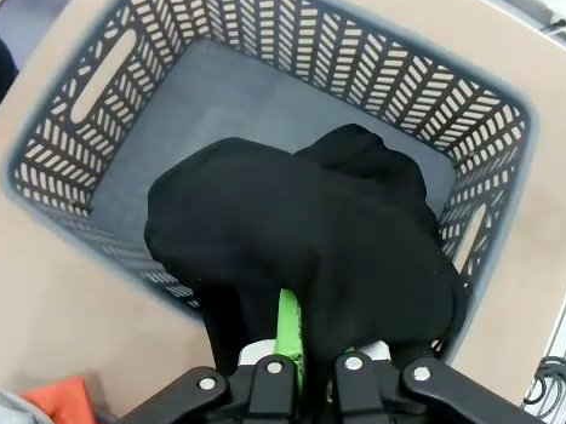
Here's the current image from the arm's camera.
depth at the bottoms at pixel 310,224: 0.145m
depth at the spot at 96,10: 0.402m
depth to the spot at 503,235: 0.241m
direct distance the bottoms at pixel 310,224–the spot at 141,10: 0.246m
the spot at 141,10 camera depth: 0.296m
